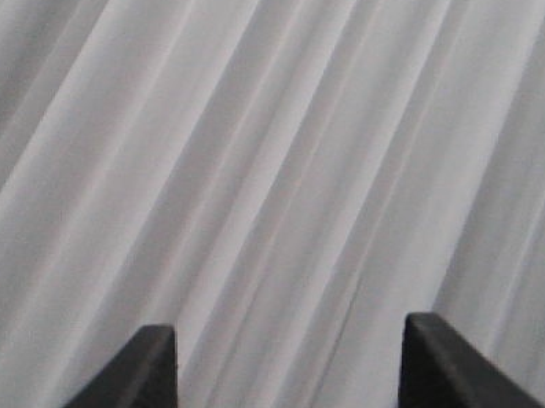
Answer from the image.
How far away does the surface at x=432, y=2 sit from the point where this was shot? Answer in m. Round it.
about 1.05 m
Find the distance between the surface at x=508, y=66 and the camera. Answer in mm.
about 1057 mm
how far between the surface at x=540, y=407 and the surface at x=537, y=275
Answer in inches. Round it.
about 43 in
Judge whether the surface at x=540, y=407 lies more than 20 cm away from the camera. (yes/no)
no
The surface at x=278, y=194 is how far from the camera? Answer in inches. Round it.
about 39 in
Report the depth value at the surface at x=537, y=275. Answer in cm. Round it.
about 109 cm
